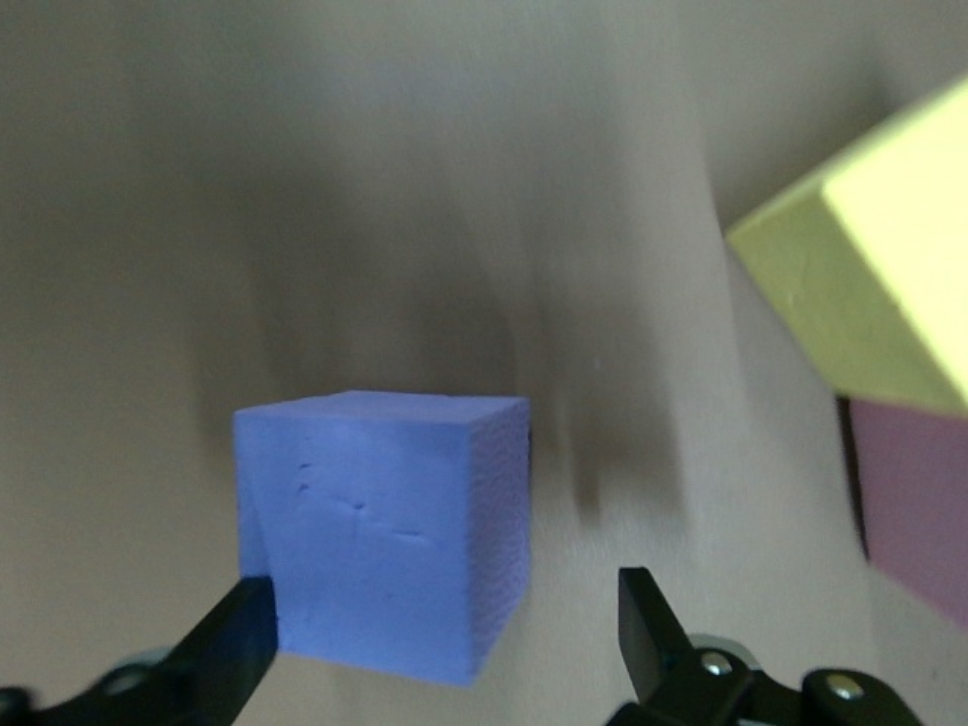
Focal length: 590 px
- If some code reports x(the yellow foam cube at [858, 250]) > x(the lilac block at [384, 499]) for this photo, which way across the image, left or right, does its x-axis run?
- Right.
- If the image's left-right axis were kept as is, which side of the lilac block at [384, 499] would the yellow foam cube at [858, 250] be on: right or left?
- Right.
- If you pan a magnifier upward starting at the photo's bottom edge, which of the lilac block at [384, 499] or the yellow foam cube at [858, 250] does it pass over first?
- The lilac block.
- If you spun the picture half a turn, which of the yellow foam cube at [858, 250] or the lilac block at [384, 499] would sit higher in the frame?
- The lilac block.
